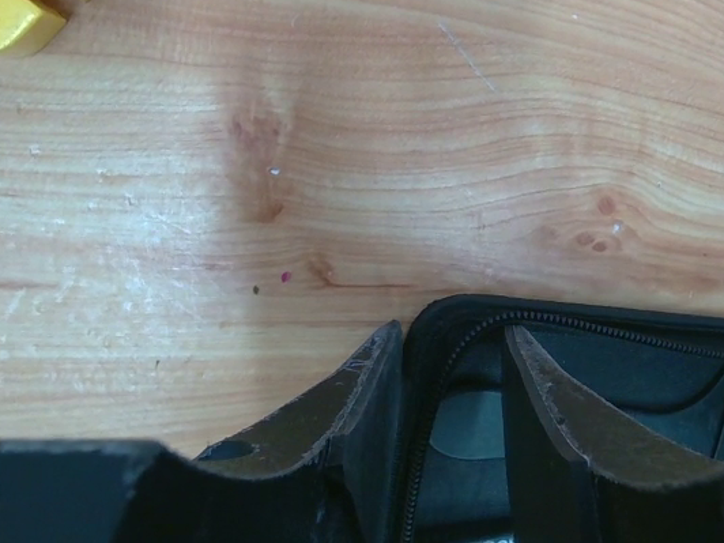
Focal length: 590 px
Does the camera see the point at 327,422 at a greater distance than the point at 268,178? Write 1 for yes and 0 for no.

0

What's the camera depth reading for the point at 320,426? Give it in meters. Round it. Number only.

0.09

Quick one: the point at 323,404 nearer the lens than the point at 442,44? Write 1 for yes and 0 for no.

1

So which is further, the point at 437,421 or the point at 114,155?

point at 437,421

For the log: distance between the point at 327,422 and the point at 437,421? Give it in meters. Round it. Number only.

0.08

